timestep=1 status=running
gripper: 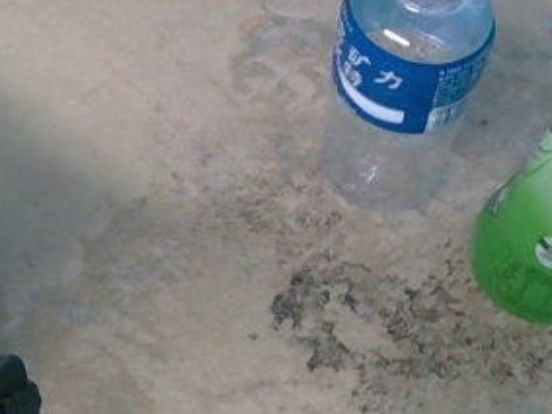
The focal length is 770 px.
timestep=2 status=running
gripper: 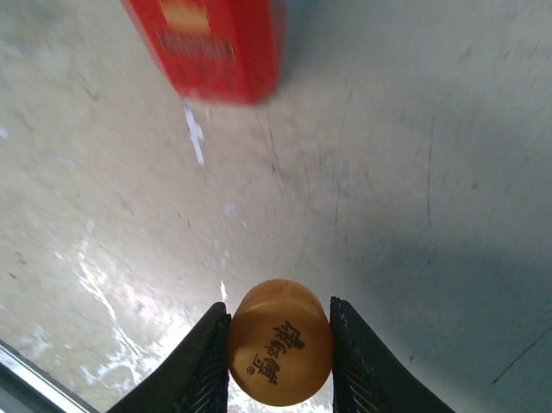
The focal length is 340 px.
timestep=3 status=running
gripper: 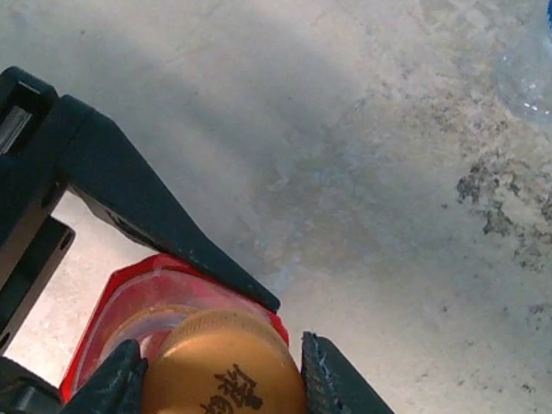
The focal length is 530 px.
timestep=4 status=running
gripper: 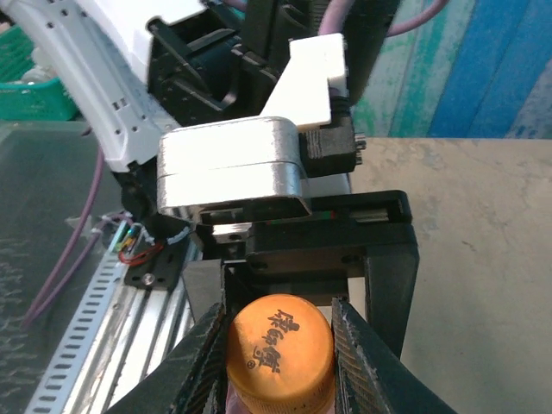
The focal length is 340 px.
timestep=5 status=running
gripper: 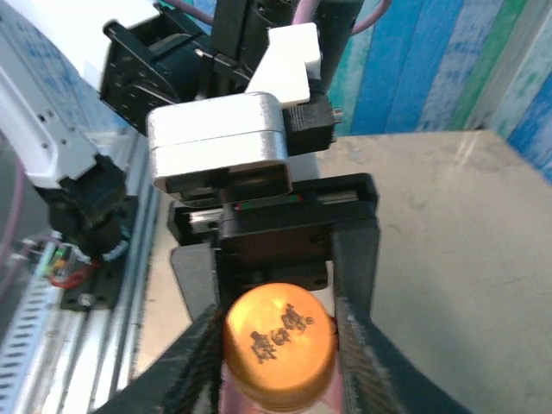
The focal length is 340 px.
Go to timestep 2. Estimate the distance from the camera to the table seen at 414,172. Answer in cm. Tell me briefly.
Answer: Somewhere near 18.1 centimeters.
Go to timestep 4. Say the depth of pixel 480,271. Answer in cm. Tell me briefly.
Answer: 44.9 centimeters, roughly.
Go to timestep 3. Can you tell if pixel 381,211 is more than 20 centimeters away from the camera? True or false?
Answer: true
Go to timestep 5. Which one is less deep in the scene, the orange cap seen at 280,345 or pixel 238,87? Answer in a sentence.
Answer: The orange cap seen at 280,345 is the nearer one.
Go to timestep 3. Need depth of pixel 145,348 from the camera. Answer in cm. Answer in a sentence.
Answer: Its depth is about 10.4 centimeters.
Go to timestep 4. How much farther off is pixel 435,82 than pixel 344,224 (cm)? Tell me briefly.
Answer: Roughly 49.4 centimeters.
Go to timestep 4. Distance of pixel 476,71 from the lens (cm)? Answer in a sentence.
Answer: It's roughly 61.9 centimeters from the lens.
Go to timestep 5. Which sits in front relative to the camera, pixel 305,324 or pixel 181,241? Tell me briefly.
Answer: Pixel 305,324.
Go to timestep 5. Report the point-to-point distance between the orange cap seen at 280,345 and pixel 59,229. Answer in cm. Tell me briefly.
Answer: Just about 40.3 centimeters.
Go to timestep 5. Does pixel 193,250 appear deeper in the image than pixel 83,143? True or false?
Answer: false
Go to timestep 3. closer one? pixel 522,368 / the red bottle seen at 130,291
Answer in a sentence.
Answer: That would be the red bottle seen at 130,291.
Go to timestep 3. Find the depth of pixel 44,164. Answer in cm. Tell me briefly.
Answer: Estimated at 13.2 centimeters.
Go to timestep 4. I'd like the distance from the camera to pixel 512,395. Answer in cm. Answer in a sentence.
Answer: I'd say 34.8 centimeters.
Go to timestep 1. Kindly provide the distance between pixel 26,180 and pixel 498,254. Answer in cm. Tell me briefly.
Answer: Close to 22.8 centimeters.
